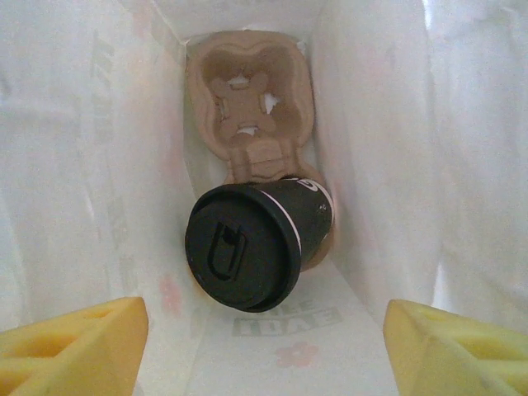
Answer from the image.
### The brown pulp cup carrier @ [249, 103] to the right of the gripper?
No.

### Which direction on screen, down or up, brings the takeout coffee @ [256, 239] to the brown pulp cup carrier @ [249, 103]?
Up.

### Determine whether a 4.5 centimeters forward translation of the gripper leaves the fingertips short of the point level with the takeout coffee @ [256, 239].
Yes.

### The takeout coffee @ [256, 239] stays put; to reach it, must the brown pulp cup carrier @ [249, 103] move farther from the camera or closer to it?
Closer.

